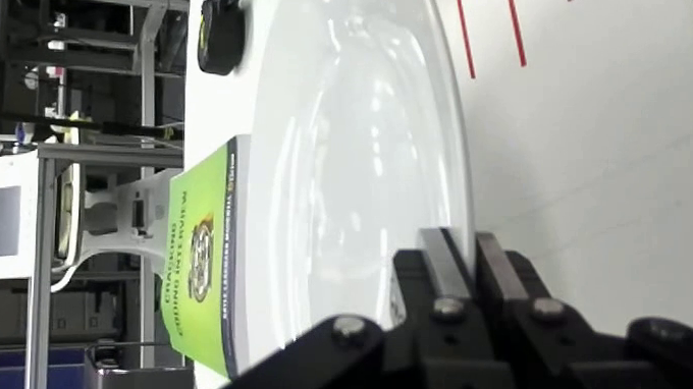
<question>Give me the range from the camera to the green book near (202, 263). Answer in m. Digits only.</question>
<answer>0.578</answer>
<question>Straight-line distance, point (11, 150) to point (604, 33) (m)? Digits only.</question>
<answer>2.266</answer>
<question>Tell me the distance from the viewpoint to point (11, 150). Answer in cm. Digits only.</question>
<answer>218.7</answer>
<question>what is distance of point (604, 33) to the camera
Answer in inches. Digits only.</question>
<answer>9.5</answer>
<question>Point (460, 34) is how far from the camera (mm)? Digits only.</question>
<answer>322</answer>
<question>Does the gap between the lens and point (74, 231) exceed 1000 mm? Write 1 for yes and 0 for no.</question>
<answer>1</answer>
